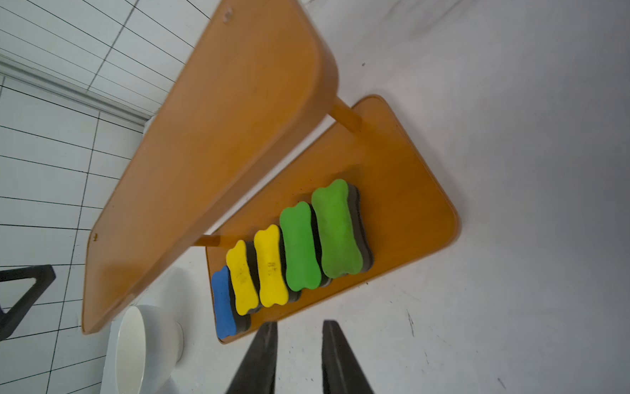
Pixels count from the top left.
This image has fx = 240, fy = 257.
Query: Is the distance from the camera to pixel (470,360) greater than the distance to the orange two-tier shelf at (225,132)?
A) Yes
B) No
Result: A)
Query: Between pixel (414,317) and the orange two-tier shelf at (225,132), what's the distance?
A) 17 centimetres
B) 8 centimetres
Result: A)
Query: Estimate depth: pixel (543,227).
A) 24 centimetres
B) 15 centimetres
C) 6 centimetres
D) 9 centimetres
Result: B)
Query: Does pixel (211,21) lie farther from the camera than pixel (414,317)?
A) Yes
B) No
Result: B)
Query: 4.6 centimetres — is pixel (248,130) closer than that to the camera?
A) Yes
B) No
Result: B)
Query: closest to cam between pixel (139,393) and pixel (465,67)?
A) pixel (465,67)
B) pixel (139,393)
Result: A)
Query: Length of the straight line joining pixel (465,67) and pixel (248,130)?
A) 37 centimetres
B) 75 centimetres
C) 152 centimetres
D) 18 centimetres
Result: D)
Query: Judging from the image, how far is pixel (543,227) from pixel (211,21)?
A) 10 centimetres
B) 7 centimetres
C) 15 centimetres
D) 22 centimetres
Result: D)
